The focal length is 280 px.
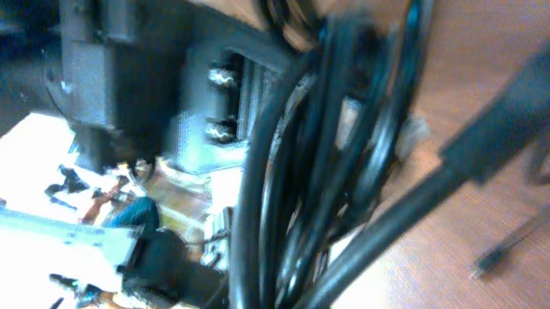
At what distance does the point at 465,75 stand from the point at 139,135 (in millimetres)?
346

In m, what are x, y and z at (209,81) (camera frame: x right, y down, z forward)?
(-0.025, -0.028, 0.108)

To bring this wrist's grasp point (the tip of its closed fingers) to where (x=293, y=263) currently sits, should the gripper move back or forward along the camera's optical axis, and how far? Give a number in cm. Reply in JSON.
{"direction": "back", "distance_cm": 1.9}

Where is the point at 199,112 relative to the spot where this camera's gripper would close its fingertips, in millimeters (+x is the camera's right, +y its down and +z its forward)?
(-29, -51, 17)

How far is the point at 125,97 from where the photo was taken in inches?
3.89

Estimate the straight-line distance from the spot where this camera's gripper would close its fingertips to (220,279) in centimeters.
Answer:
35.3

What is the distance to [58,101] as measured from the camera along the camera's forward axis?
0.13 metres

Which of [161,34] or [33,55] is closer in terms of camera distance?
[161,34]

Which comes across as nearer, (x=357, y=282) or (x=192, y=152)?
(x=192, y=152)

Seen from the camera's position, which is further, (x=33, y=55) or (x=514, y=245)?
(x=514, y=245)

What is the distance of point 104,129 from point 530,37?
0.38m

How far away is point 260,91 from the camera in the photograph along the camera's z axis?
11.2 centimetres

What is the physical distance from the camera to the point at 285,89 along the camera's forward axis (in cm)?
8.6

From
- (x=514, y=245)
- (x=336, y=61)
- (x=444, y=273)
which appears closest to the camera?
(x=336, y=61)

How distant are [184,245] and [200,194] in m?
2.43

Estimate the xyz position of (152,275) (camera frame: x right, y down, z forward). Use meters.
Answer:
(-0.144, 0.145, 0.331)

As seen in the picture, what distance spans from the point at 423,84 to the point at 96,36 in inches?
14.45

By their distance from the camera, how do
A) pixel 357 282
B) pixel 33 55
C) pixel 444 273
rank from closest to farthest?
pixel 33 55
pixel 444 273
pixel 357 282

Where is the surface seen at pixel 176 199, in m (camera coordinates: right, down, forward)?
(-0.929, 0.443, 2.697)

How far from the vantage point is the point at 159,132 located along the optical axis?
11.6 cm

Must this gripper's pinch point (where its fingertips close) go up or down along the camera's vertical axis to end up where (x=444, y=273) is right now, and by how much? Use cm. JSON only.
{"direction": "down", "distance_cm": 6.3}

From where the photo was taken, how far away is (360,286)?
27.7 centimetres

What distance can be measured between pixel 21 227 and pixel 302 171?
37.7 cm

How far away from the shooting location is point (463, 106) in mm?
292

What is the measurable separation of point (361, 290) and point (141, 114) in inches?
10.42

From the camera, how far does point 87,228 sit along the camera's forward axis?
1.127 ft

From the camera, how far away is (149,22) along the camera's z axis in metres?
0.09
